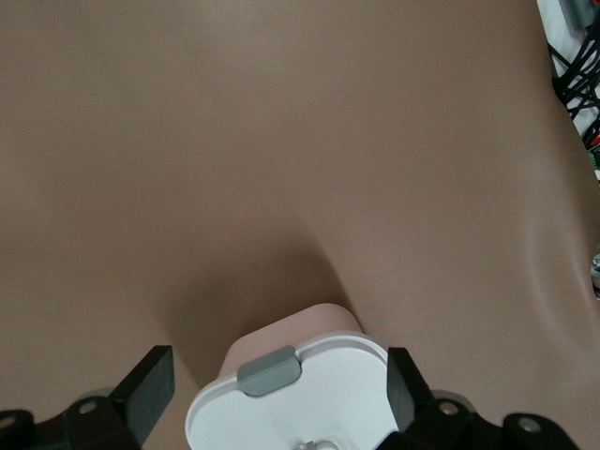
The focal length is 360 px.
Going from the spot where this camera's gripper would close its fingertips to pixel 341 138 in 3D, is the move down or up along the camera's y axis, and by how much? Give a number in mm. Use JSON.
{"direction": "up", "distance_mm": 179}

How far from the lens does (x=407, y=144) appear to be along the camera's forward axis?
0.474 m

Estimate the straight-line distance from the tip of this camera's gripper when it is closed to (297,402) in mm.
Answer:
243

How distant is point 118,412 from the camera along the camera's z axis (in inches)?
4.36

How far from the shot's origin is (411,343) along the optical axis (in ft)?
1.772

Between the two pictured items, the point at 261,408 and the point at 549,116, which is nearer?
the point at 261,408

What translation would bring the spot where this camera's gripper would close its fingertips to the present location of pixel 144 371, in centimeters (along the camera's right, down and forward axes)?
(-4.5, -1.2, -3.8)

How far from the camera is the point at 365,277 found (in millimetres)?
512

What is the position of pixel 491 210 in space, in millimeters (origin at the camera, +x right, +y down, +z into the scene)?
(261, -26, 501)

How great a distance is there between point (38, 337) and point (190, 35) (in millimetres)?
458

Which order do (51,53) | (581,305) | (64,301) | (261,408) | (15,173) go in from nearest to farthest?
(261,408), (51,53), (15,173), (64,301), (581,305)

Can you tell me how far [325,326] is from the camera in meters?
0.422

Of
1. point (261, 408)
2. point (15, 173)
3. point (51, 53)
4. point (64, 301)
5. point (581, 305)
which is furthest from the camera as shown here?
point (581, 305)

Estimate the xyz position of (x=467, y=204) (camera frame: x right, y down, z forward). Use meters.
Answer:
(0.226, -0.033, 0.497)

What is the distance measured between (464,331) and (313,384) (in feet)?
0.939

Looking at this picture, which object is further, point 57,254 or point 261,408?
point 57,254

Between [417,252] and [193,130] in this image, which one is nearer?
[193,130]

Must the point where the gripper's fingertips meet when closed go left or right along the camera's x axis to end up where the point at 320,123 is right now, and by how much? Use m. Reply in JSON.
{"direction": "right", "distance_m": 0.032}

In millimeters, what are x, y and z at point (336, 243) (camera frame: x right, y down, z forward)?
(45, 19, 499)

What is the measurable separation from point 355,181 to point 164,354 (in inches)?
14.89

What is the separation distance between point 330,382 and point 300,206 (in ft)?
0.722

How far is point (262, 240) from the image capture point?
49.2 cm

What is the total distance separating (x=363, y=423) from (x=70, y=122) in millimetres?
492

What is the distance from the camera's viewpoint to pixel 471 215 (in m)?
0.501

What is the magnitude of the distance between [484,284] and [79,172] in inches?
22.54

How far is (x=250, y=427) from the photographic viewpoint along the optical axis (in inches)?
14.97

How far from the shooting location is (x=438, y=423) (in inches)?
3.84
